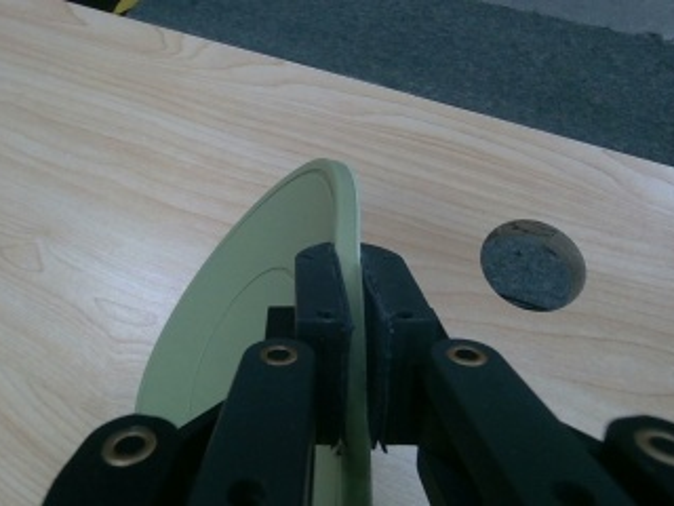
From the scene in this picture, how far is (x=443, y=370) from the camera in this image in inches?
2.71

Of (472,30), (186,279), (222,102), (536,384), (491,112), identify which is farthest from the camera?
(472,30)

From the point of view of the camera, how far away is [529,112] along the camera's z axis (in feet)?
3.43

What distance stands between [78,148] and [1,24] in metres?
0.15

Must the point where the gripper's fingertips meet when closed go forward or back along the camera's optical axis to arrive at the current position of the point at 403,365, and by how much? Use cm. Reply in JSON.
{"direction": "back", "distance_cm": 3.5}

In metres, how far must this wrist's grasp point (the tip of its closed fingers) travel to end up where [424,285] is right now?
0.12

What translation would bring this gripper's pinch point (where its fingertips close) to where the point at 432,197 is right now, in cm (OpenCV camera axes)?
(5.0, -3.7, 13.8)

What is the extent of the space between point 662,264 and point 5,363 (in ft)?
1.07

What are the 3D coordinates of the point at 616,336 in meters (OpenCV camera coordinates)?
(0.127, 0.038, 0.217)

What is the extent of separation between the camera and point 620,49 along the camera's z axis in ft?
3.69

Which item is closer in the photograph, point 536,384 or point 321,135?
point 536,384

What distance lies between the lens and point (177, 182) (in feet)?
0.85

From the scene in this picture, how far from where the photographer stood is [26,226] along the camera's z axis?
246 millimetres

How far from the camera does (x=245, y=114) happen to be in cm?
27.9

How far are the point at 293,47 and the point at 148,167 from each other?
1007mm

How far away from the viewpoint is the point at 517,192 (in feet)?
0.83

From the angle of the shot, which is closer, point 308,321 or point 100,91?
point 308,321

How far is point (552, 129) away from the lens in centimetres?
102.5

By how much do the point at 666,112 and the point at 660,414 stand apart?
42.69 inches

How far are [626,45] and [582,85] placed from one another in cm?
17.9

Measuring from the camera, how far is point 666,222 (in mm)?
243

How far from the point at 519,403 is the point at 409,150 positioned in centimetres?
21.8

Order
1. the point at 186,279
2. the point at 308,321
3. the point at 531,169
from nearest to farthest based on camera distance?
the point at 308,321
the point at 186,279
the point at 531,169

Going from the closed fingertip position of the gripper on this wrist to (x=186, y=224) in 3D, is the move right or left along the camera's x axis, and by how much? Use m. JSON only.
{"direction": "left", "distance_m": 0.083}

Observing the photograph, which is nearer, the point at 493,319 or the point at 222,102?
the point at 493,319

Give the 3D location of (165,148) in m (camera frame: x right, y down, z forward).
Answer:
(-0.104, -0.063, 0.268)

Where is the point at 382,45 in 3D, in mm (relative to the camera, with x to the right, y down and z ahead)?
(110, -516, 1145)
